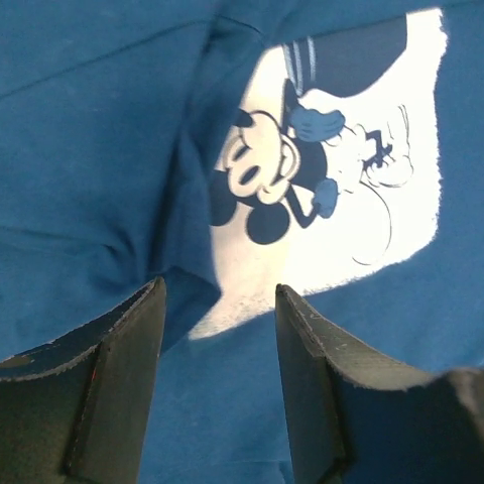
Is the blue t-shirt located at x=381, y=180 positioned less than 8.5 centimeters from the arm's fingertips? nope
